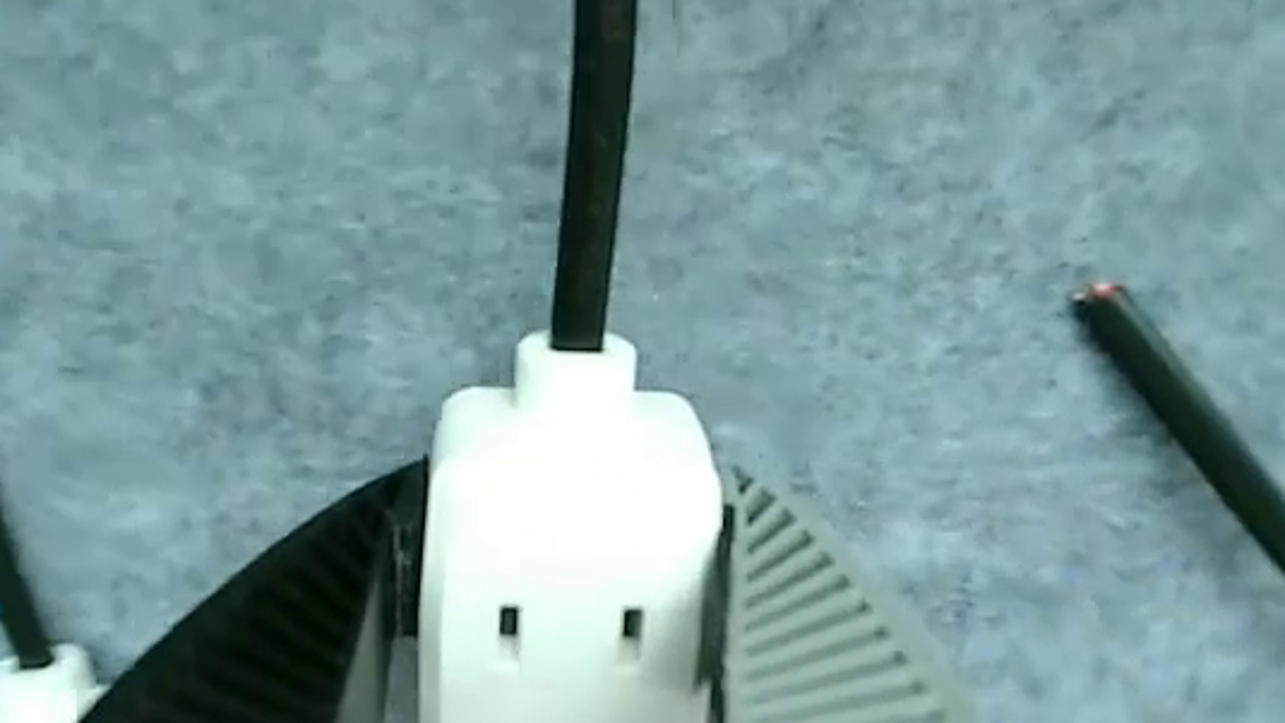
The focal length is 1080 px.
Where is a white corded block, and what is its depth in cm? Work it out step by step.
Position in the image: (575, 488)
Endpoints: (423, 588), (701, 606)
Size in pixels = sqrt((701 - 423)**2 + (606 - 588)**2) = 279 px
True size ~ 2.8 cm
Distance from the camera = focal length * true size / size in pixels = 1080 * 2.8 / 279 = 10.8 cm
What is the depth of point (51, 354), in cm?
12.2
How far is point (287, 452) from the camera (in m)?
0.125
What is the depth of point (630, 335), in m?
0.117
